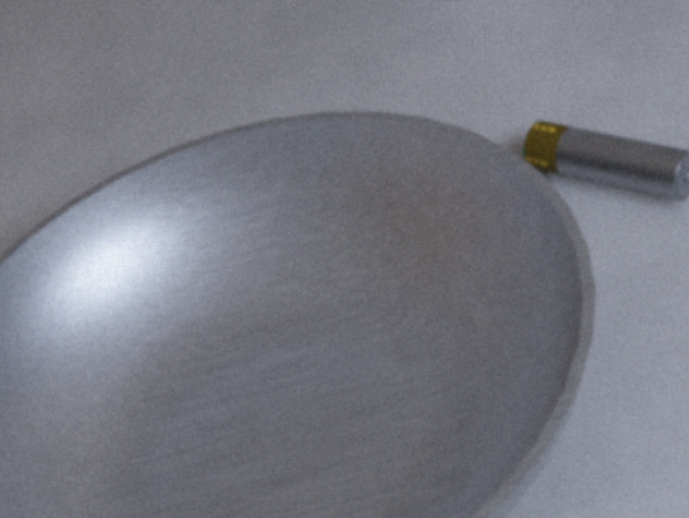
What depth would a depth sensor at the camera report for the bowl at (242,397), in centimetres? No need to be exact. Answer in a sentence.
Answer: The depth of the bowl at (242,397) is 46 cm.
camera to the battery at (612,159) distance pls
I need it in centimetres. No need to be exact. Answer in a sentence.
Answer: The camera sees the battery at (612,159) at a depth of 48 cm.
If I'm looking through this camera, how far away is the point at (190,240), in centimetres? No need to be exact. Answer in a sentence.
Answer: The camera is separated from the point at (190,240) by 49 cm.
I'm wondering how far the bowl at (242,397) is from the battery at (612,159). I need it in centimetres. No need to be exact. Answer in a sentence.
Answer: Going straight from the battery at (612,159) to the bowl at (242,397) covers 12 cm.
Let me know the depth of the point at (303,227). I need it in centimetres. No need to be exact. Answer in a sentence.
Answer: In this image, the depth of the point at (303,227) is roughly 48 cm.
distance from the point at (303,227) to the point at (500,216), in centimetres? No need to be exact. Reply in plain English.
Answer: Straight-line distance, the point at (303,227) to the point at (500,216): 6 cm.
